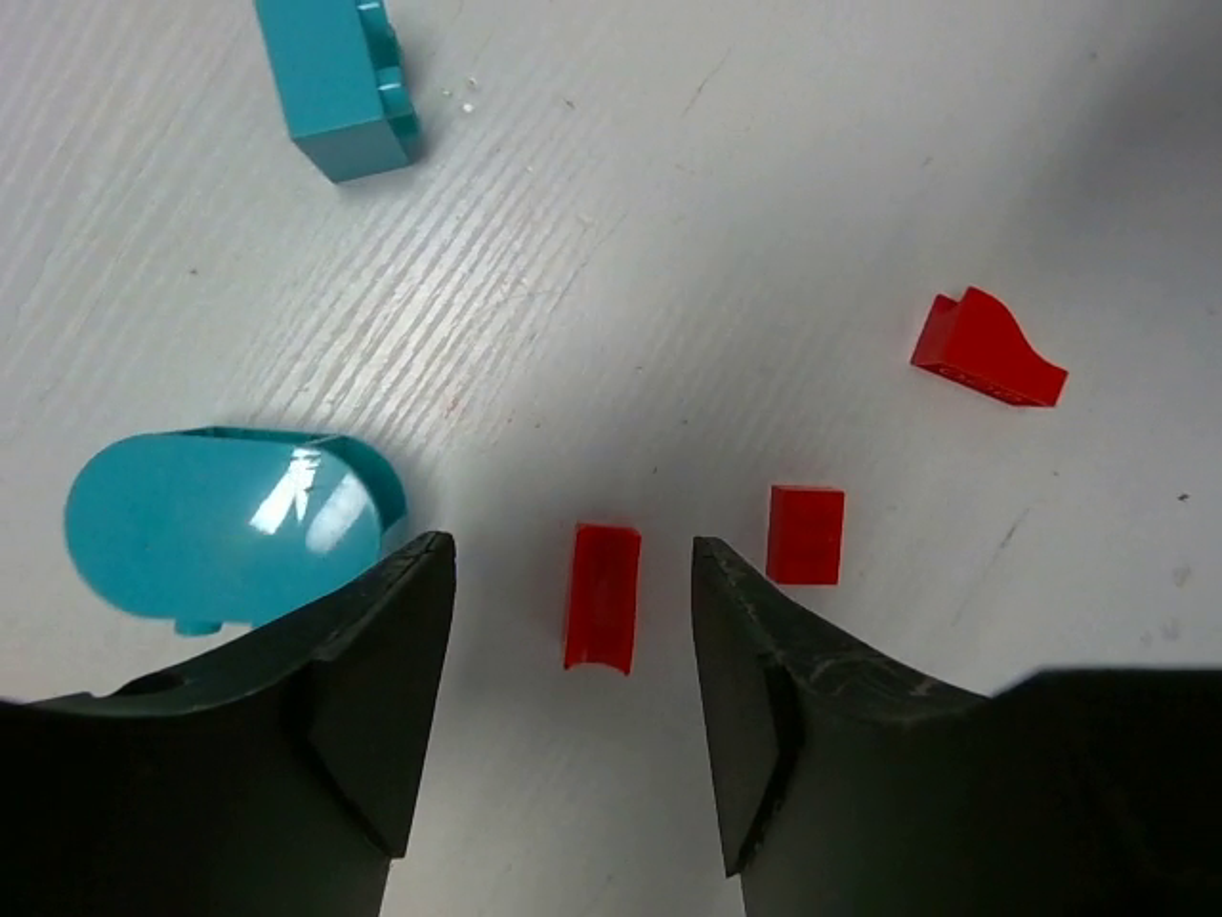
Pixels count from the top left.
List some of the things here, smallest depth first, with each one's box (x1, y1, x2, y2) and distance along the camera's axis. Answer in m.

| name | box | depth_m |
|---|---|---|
| teal toy brick | [254, 0, 420, 181] | 0.145 |
| teal rounded block | [65, 428, 407, 634] | 0.151 |
| red toy block | [911, 288, 1067, 407] | 0.178 |
| red toy block | [563, 523, 642, 674] | 0.180 |
| red toy block | [766, 485, 846, 585] | 0.187 |

